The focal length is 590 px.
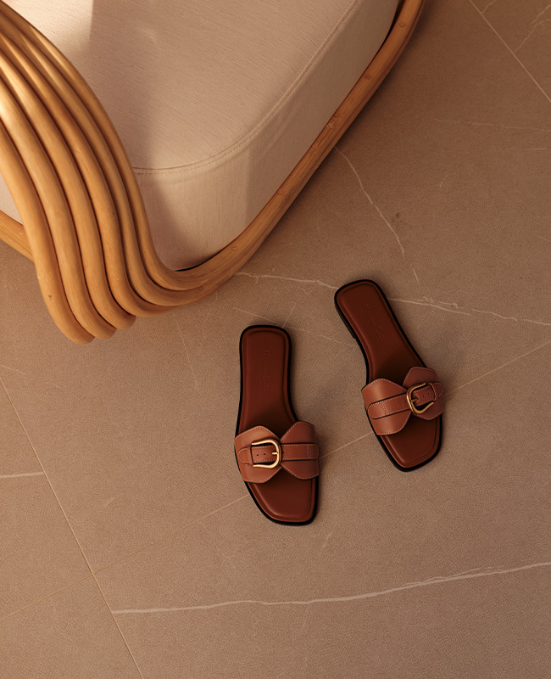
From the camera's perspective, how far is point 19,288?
3.70 ft

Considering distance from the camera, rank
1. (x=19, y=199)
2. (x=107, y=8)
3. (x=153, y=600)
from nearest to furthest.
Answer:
1. (x=19, y=199)
2. (x=107, y=8)
3. (x=153, y=600)

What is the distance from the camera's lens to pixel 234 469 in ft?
3.58

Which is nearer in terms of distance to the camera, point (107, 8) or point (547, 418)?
point (107, 8)

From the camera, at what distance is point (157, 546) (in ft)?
3.48

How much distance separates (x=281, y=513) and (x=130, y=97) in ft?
2.37

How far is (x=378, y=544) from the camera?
107cm

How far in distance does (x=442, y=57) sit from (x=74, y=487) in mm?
1144

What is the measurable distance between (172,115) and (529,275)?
0.77m

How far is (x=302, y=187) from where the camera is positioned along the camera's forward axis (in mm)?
1077

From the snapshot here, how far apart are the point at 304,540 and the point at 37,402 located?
0.55m

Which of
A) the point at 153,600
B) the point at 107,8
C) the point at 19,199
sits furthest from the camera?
the point at 153,600

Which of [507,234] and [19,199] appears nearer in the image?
[19,199]

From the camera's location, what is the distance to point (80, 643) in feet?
3.39

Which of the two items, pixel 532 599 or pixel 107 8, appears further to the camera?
pixel 532 599

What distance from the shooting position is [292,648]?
3.42 feet

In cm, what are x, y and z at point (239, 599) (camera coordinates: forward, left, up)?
(105, 6, -46)

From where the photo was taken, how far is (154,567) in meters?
1.06

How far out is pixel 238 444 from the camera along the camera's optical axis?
106 centimetres

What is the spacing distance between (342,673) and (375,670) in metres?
0.06

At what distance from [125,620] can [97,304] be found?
0.60 m

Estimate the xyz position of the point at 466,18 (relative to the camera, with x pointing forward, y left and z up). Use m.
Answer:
(1.28, -0.41, 0.69)

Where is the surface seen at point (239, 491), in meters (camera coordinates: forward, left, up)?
(1.08, 0.07, -0.28)
